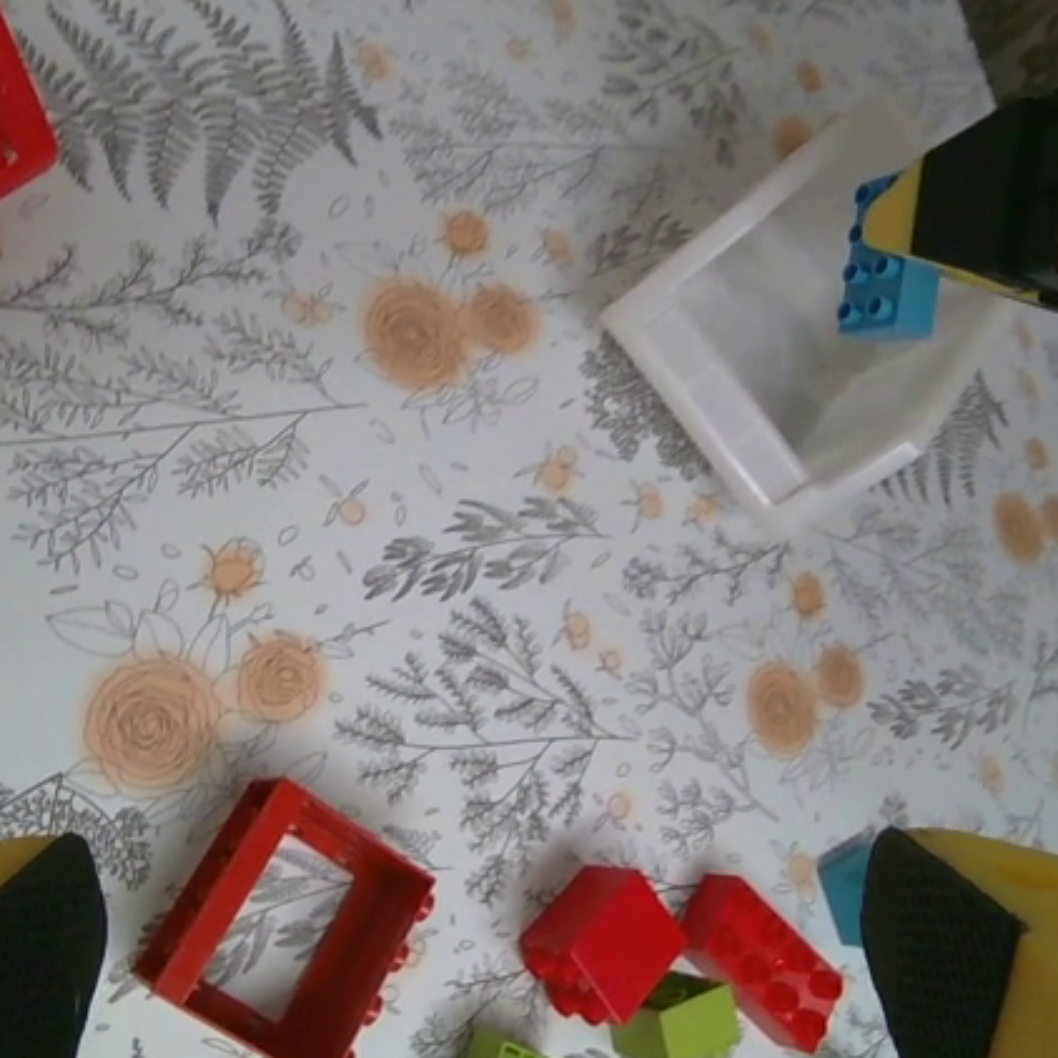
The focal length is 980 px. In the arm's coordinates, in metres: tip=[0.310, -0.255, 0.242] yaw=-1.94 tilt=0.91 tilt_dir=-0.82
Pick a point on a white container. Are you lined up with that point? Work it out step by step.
White container: at (758, 357)
Where the gripper would land, going straight down: (100, 869)
Gap right in the image ≈ 0.274 m
Gap up in the image ≈ 0.228 m
Image right, in the arm's axes = (cos(yaw), sin(yaw)) = (cos(-1.94), sin(-1.94)) = (-0.361, -0.933)
Image up, in the arm's axes = (-sin(yaw), cos(yaw)) = (0.933, -0.361)
Move = gap right × image right + gap up × image up = 0.274 × (-0.361, -0.933) + 0.228 × (0.933, -0.361) = (0.114, -0.338) m
Target = tip + move = (0.310, -0.255) + (0.114, -0.338) = (0.424, -0.593) m
Length of the move = √(0.114² + (-0.338)²) = 0.357 m
Lined up (within 0.02 m)? 0.357 ≥ 0.02, so no
